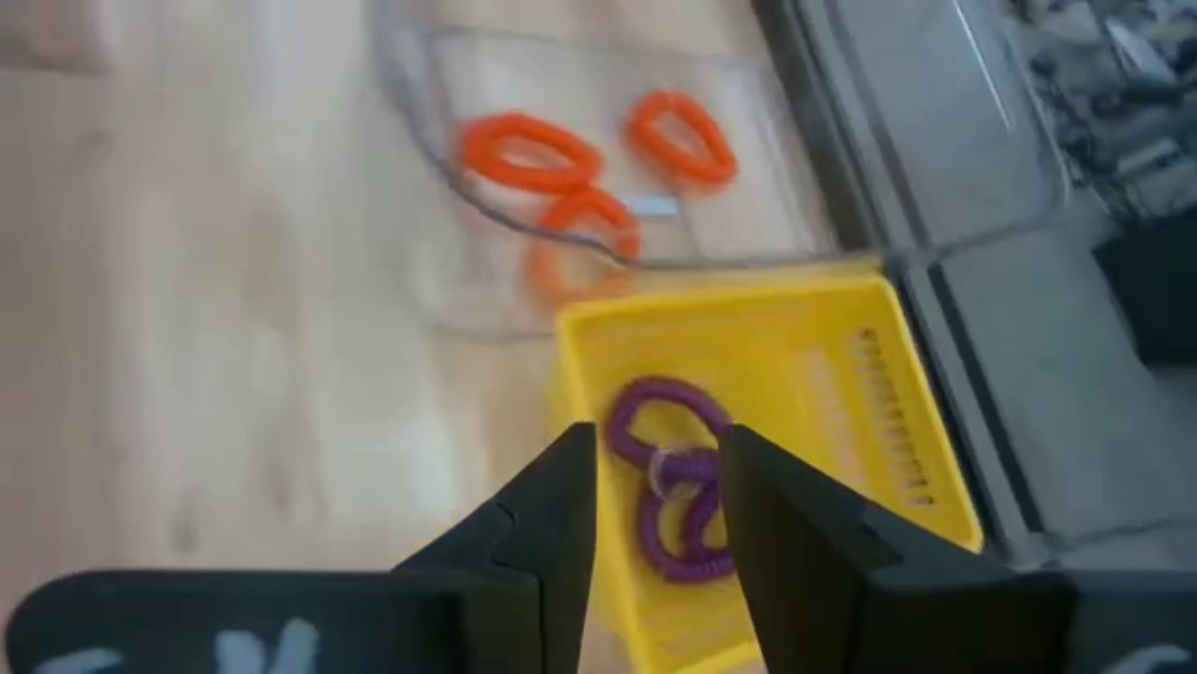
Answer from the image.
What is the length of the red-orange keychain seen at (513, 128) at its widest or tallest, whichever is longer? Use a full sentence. The real-world length of the red-orange keychain seen at (513, 128) comes to approximately 0.056 m.
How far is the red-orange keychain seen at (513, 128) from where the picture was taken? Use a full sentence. In camera coordinates, the red-orange keychain seen at (513, 128) has a depth of 0.246 m.
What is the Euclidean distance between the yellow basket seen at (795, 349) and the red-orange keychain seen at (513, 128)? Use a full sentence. The distance of the yellow basket seen at (795, 349) from the red-orange keychain seen at (513, 128) is about 0.153 m.
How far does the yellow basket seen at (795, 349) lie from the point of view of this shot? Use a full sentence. The camera is separated from the yellow basket seen at (795, 349) by 0.270 m.
